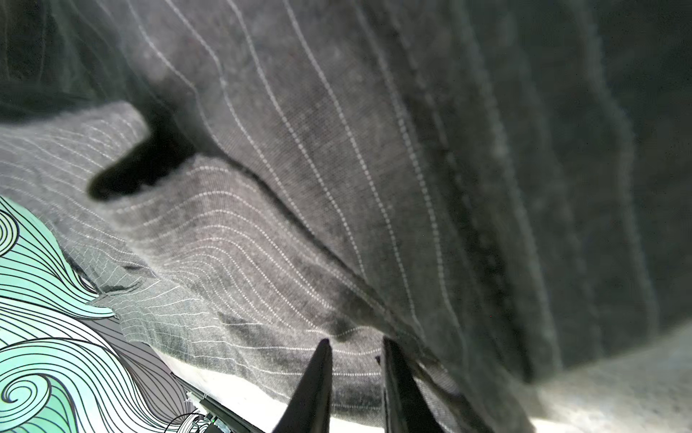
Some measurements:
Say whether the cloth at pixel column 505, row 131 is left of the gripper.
no
